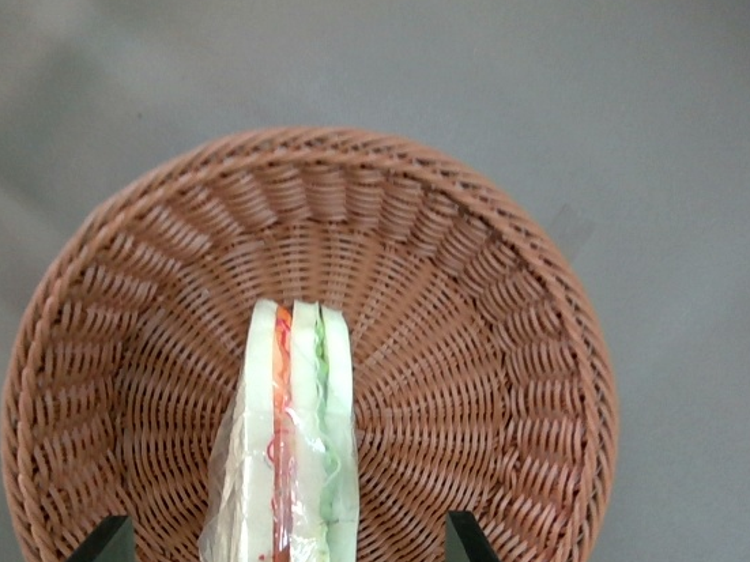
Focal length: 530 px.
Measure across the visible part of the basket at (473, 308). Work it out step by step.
True span ≈ 28.7 cm
Edge pixels: (4, 387), (614, 387)
Span in the image = 614 - 4 = 610 px
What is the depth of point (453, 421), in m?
0.296
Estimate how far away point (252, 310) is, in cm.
28.3
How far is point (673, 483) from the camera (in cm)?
32.0
